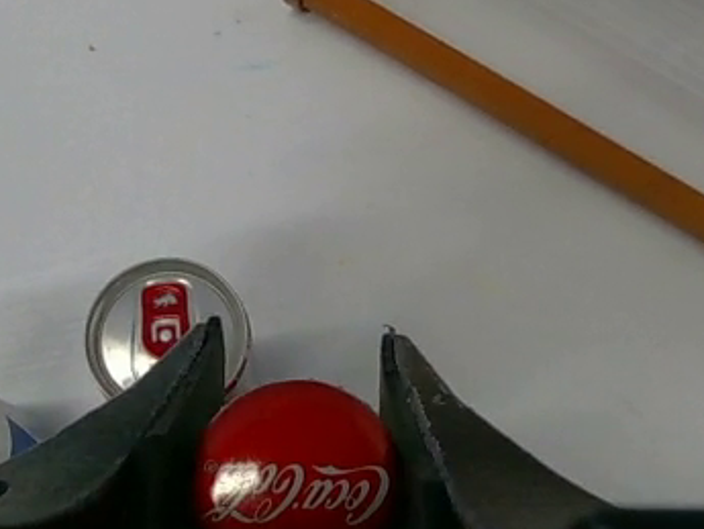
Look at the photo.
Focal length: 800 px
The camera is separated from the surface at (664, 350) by 0.398 m.
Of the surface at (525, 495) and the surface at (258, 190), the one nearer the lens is the surface at (525, 495).
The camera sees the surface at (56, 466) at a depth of 0.081 m.
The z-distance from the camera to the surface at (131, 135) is 0.415 m.
